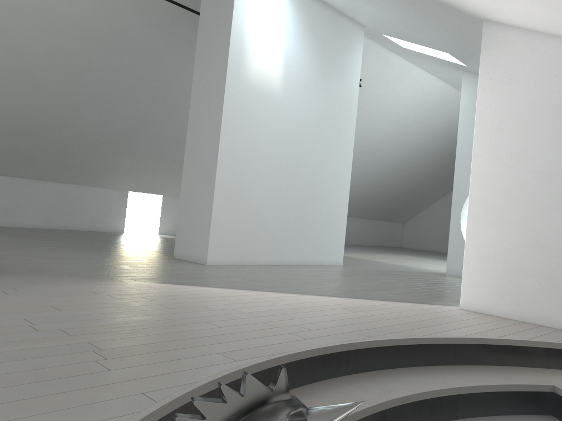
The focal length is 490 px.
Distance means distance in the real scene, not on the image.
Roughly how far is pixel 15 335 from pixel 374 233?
51.9 ft

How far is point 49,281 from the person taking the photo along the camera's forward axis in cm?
370

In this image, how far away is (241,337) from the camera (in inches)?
102

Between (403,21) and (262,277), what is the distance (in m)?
3.62

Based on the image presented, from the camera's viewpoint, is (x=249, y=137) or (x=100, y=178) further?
(x=100, y=178)

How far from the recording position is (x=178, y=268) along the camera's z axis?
5.28 metres

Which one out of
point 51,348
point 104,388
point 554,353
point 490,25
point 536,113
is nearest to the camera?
point 104,388

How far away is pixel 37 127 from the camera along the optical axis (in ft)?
26.8

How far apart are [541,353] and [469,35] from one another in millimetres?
3536

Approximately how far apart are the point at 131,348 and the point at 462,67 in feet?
24.1

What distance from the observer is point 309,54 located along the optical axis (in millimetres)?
6940

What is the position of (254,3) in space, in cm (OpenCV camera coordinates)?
(-34, -261, 615)

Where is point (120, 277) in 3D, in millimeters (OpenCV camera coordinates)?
(-1365, 572, 4213)

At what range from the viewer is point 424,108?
1203cm

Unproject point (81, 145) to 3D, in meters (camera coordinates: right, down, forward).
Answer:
(-3.61, -1.17, 8.90)

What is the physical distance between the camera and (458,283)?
6.62 meters

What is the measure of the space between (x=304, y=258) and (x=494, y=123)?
3.53 m

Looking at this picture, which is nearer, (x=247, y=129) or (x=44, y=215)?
(x=247, y=129)

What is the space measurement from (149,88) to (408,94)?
5.96 m

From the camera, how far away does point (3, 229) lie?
26.7 ft

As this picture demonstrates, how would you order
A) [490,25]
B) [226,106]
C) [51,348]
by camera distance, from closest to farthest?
[51,348]
[490,25]
[226,106]

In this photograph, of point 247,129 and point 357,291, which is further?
point 247,129

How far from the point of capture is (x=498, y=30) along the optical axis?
14.2 ft
